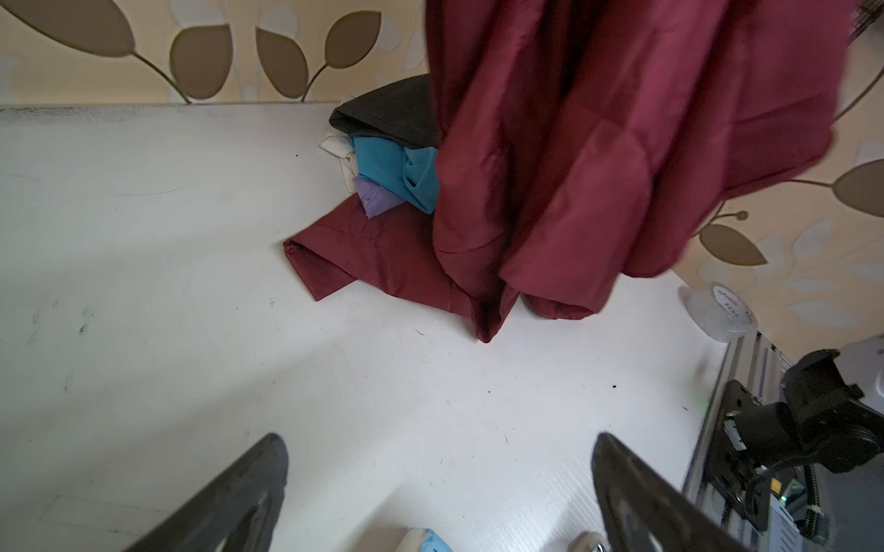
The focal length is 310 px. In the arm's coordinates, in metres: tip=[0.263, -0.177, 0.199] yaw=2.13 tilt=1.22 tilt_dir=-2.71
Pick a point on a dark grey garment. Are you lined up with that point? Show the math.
Dark grey garment: at (391, 113)
Where the gripper would land if lowered vertically: (353, 523)
Gap right in the picture ~ -0.037 m (measured parallel to the ground, though from here the point appears right of the landing spot)
Gap up in the picture ~ 0.435 m
Picture right, in the arm's axes = (cos(yaw), sin(yaw)) = (cos(2.13), sin(2.13)) = (-0.531, 0.848)
Picture up, in the arm's axes = (-sin(yaw), cos(yaw)) = (-0.848, -0.531)
Move = gap right * picture right + gap up * picture up = -0.037 * (-0.531, 0.848) + 0.435 * (-0.848, -0.531) = (-0.349, -0.262) m
Target = tip + move = (0.263, -0.177) + (-0.349, -0.262) = (-0.086, -0.439) m
Length of the move = sqrt((-0.349)**2 + (-0.262)**2) = 0.436 m
Lined up (within 0.02 m)? 0.436 >= 0.02, so no
